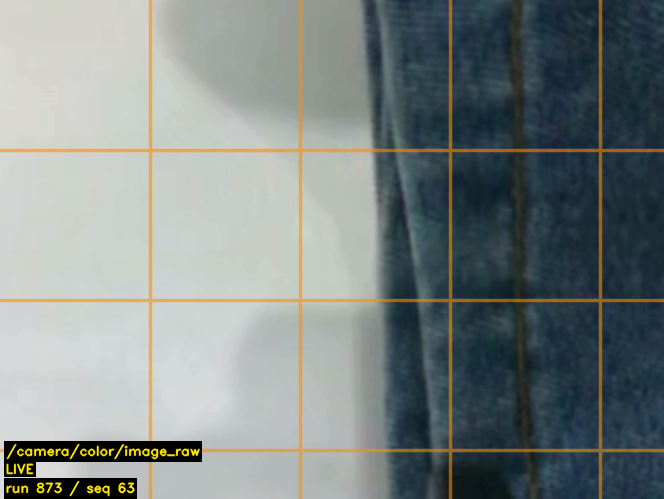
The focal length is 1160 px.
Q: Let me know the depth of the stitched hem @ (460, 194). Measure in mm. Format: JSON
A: {"answer_mm": 148}
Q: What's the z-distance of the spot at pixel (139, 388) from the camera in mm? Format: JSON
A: {"answer_mm": 154}
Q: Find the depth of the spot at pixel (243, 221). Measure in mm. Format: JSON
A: {"answer_mm": 153}
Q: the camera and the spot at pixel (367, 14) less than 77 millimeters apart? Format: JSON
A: {"answer": false}
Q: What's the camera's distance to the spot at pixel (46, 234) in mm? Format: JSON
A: {"answer_mm": 157}
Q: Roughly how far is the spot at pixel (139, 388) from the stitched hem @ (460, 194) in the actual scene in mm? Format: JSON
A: {"answer_mm": 50}
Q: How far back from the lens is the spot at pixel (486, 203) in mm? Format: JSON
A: {"answer_mm": 148}
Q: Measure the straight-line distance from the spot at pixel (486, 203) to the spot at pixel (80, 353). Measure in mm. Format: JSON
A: {"answer_mm": 58}
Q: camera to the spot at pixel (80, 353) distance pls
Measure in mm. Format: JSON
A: {"answer_mm": 156}
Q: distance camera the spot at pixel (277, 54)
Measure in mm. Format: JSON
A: {"answer_mm": 153}
